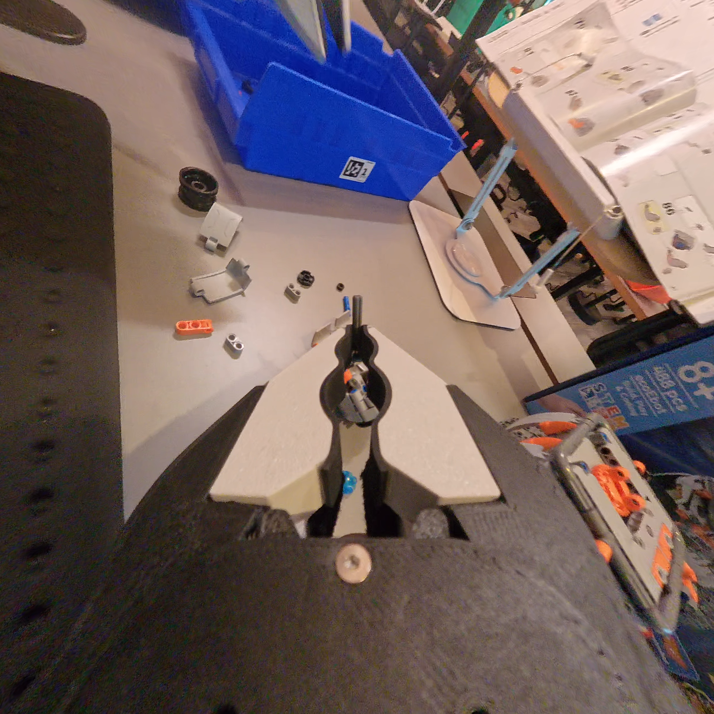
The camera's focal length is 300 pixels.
1. Compute the norm of the vector from pixel (642, 393) to pixel (655, 36). (in centimeters) Leave out the unit.
39.4
2. I need to know which of pixel (80, 249) and pixel (215, 62) is farther from the camera.
pixel (215, 62)
3. What depth does the camera see pixel (655, 36) at, in centimeters? Leave out the unit.
32.9
4. Given pixel (332, 478) and pixel (640, 295), return the one closer to the camera.
pixel (332, 478)
5. How much distance lies between pixel (332, 478) and pixel (473, 107), point to point, in centimeters? Leave out the unit.
278.5
